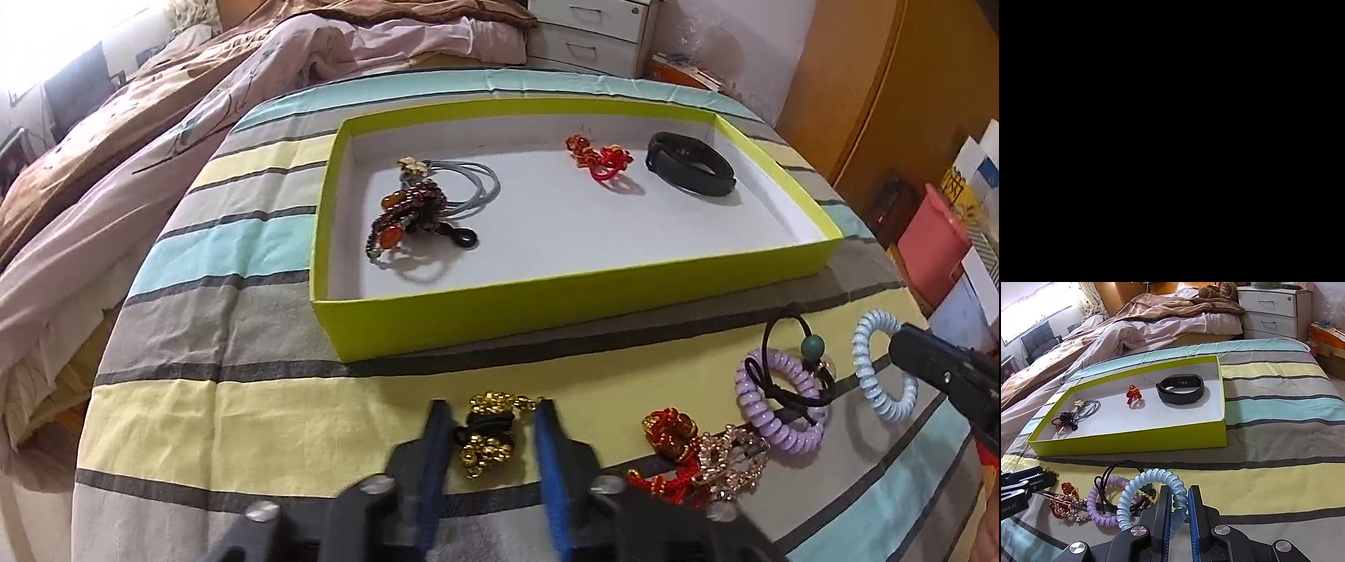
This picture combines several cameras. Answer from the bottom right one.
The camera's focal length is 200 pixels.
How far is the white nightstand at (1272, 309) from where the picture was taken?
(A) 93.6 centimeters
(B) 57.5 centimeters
A
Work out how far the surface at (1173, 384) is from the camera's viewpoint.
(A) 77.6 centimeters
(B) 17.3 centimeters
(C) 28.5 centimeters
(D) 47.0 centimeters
C
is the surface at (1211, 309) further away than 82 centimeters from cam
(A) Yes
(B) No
A
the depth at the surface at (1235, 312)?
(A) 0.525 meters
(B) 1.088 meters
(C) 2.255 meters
B
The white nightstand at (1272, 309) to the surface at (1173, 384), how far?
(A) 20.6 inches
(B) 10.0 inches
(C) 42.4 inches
C
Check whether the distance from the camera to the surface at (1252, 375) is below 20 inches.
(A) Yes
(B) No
A
